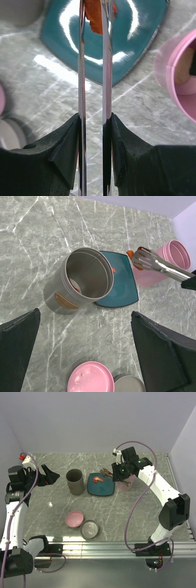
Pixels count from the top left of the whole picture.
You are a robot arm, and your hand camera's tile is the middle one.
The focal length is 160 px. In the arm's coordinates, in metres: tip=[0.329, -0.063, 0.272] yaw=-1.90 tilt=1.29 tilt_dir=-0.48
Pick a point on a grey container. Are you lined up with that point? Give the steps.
Grey container: pixel (81, 280)
Where the gripper would land if lowered vertically: (34, 338)
Error right in the image ≈ 0.092 m
Error up in the image ≈ 0.151 m
Image right, in the arm's axes = (cos(yaw), sin(yaw)) = (cos(-1.90), sin(-1.90)) = (-0.323, -0.946)
Image up, in the arm's axes = (-sin(yaw), cos(yaw)) = (0.946, -0.323)
Move = error right * image right + error up * image up = 0.092 * (-0.323, -0.946) + 0.151 * (0.946, -0.323) = (0.113, -0.136) m
Goal = tip + move = (0.329, -0.063) + (0.113, -0.136) = (0.442, -0.199) m
Length of the move = sqrt(0.113^2 + (-0.136)^2) = 0.177 m
Lined up (within 0.02 m)? 0.177 >= 0.02, so no
